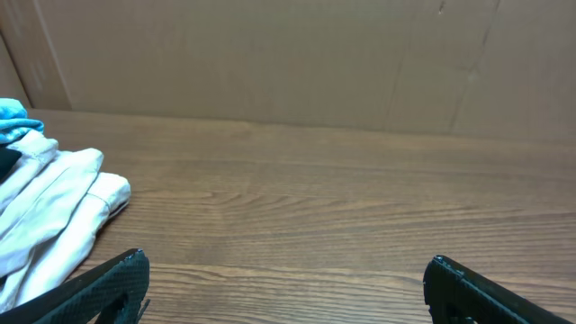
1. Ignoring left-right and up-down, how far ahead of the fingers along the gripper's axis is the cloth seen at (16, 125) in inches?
Around 8.5 in.
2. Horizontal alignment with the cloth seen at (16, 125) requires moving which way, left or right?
Left.
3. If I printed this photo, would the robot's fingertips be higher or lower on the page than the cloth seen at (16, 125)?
Lower.
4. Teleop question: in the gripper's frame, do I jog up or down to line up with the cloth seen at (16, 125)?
Down.
